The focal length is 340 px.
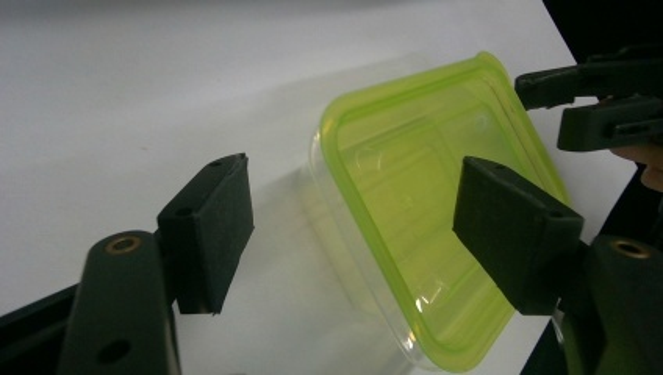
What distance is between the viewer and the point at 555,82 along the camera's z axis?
217mm

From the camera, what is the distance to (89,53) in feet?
0.43

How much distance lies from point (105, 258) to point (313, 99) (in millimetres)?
138

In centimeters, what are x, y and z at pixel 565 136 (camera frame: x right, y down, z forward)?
(12.1, -2.6, 17.4)

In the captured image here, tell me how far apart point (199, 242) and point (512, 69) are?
1.151 ft

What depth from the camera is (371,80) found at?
8.39 inches

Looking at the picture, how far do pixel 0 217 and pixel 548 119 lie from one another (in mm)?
401

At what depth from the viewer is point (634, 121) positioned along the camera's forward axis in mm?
164

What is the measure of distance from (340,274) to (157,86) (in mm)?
115

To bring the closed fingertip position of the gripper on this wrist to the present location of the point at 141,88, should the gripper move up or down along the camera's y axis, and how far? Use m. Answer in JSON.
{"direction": "up", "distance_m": 0.036}

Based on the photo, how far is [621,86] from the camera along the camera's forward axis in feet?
0.69

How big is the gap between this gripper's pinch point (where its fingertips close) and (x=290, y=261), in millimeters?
61

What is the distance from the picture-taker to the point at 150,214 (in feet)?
0.41

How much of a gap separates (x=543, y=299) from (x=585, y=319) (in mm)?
11

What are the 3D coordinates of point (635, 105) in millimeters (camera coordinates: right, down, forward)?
(145, -39, 161)

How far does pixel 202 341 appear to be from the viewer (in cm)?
12.2

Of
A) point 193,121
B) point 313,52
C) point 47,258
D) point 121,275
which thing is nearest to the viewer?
point 121,275

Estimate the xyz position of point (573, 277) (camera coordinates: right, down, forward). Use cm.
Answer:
(5.3, 2.0, 7.4)

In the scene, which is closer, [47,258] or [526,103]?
[47,258]

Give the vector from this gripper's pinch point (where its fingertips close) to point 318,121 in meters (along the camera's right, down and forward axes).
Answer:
(-0.012, -0.031, 0.074)

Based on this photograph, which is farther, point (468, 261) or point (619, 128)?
point (468, 261)

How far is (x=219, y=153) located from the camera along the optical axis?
14.7 cm

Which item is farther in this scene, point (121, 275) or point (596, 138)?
point (596, 138)

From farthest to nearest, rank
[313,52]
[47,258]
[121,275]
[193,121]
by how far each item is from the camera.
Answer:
[313,52]
[193,121]
[47,258]
[121,275]

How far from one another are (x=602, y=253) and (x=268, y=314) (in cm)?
11.4

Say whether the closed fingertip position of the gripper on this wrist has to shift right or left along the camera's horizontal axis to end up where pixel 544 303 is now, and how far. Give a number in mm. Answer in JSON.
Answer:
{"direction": "right", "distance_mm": 45}

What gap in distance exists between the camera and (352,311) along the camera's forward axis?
15.9cm
